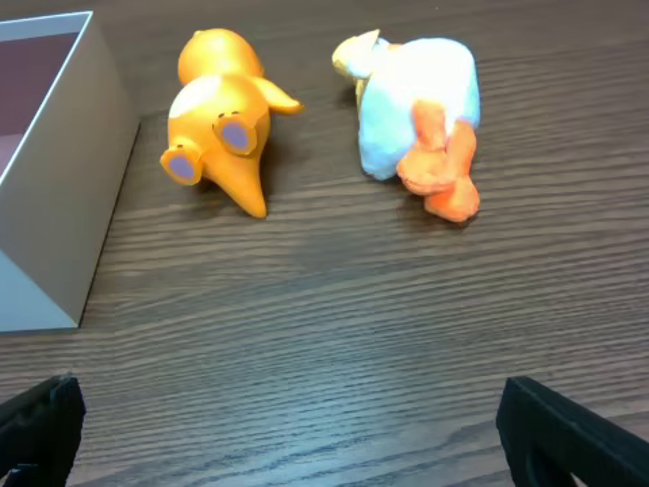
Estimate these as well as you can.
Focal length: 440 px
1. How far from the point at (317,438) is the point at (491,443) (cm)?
7.6 centimetres
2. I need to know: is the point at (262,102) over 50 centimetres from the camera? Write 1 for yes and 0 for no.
0
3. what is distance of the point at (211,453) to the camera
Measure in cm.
19.6 centimetres
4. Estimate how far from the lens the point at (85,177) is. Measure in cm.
25.4 centimetres
